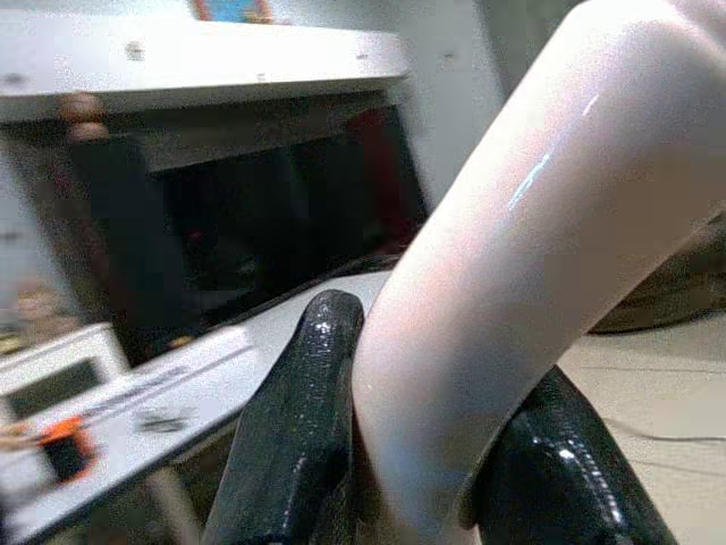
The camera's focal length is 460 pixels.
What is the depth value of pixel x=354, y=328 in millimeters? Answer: 74
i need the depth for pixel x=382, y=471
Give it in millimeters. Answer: 64
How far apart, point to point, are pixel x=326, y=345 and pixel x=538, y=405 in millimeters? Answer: 30
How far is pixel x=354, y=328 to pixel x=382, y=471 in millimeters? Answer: 21
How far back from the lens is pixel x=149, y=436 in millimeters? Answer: 878
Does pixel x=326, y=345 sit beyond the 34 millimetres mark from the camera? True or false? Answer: true
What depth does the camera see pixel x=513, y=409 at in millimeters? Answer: 60
